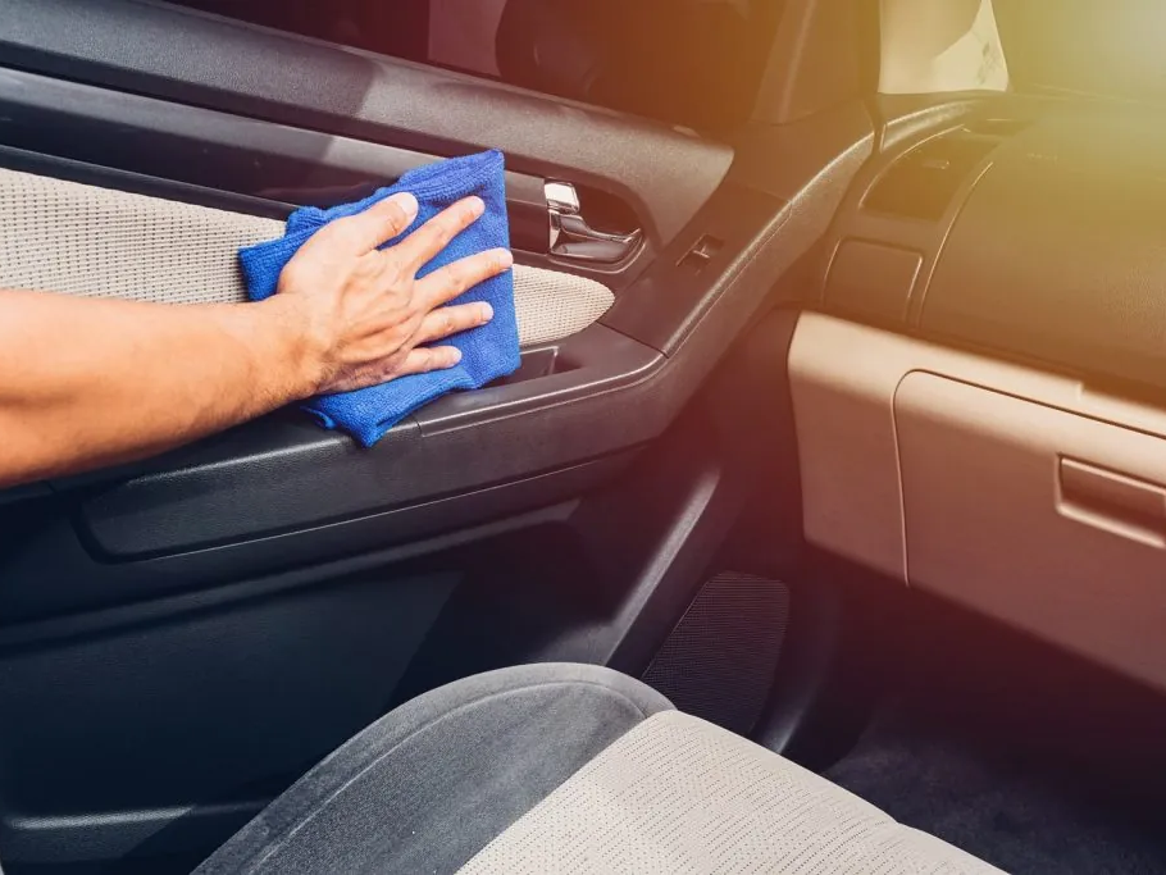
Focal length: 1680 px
Distance between the blue microfiber cloth at pixel column 470, row 342 and the air vent at pixel column 928, row 177 please
Use m. -> 0.40
Give me the depth of the blue microfiber cloth at pixel column 470, row 342. Use m. -> 1.35
Can you tell how far the spot at column 1091, row 164 is from the camera? Use m. -> 1.30
Is the gap between the camera and the air vent at pixel column 928, row 177 smaller than 0.85 m? Write 1 for yes and 0 for no. -> 0
